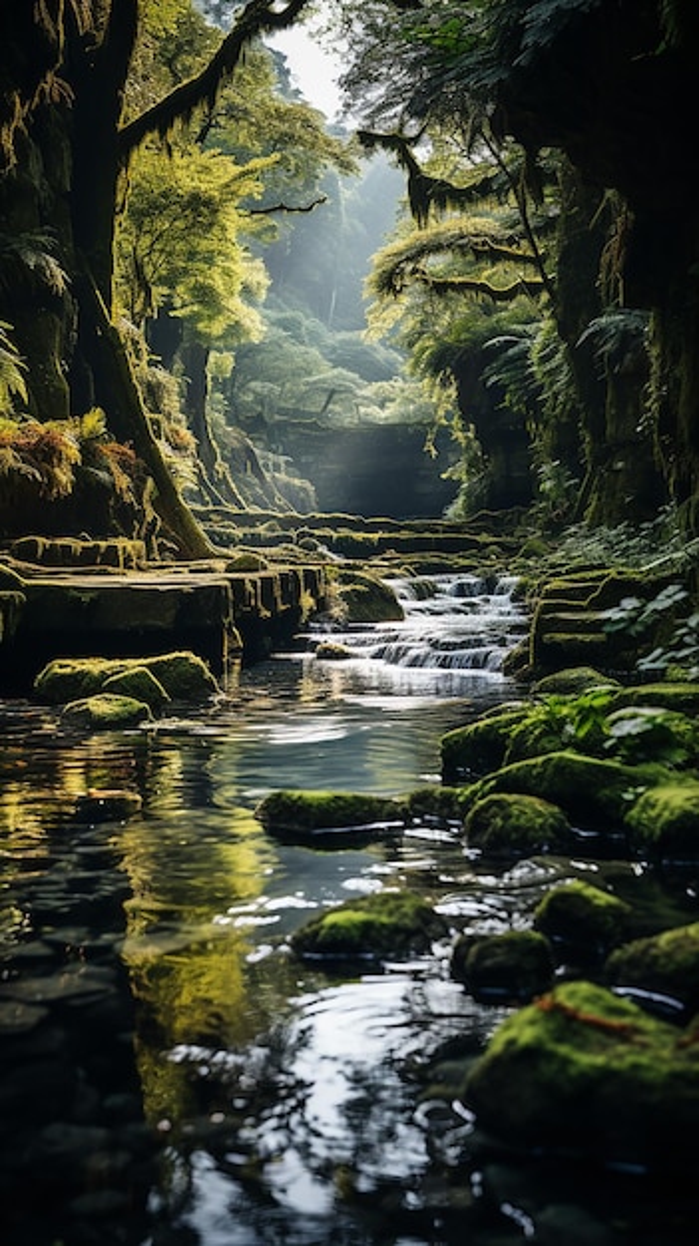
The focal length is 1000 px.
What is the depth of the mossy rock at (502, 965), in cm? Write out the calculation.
Edge pixels: (449, 965), (554, 965)
Physical span ≈ 35.1 cm
Span in the image = 554 - 449 = 105 px
Depth = focal length × physical span / span in the image = 1000 × 35.1 / 105 = 334.3 cm
